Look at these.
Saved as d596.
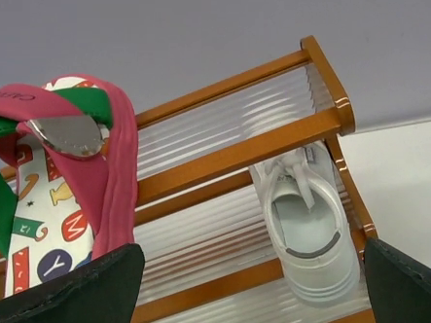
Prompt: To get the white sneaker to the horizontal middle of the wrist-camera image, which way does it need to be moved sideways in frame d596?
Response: left

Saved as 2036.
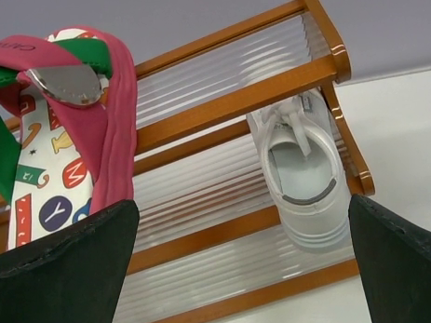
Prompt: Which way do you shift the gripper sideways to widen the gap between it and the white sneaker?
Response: left

